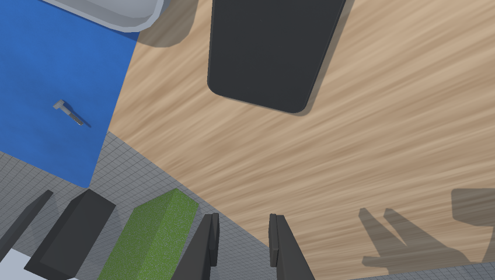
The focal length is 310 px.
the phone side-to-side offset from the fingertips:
Right 1.5 cm.
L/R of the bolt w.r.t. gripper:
Left.
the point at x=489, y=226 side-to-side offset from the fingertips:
Right 22.9 cm.
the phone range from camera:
20.3 cm.
